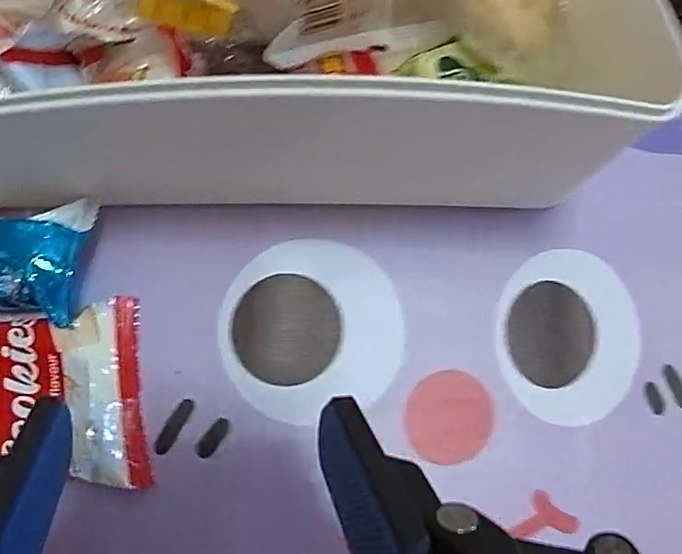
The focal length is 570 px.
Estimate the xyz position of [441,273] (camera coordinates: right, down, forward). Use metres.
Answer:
(0.037, -0.001, 0.206)

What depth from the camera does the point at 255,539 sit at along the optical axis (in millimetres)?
175

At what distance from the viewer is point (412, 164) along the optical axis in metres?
0.17

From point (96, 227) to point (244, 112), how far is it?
0.10 metres

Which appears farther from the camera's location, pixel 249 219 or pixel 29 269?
pixel 249 219

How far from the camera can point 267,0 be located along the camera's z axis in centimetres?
19.3

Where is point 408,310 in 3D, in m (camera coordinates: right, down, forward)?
(0.024, 0.012, 0.201)

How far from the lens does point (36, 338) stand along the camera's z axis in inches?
6.82

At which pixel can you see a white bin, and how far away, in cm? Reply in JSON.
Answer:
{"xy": [221, 144], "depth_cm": 15.2}

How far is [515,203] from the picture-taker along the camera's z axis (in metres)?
0.20

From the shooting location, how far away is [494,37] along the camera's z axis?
184 mm

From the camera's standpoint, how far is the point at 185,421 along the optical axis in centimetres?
18.4

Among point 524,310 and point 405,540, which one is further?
point 524,310

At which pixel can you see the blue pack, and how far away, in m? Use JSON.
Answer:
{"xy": [13, 273], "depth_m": 0.169}

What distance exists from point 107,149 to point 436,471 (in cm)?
15.0

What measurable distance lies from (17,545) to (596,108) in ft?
0.51

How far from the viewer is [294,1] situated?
7.27 inches

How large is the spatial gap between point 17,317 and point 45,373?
0.03 metres

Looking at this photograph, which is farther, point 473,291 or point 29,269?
point 473,291
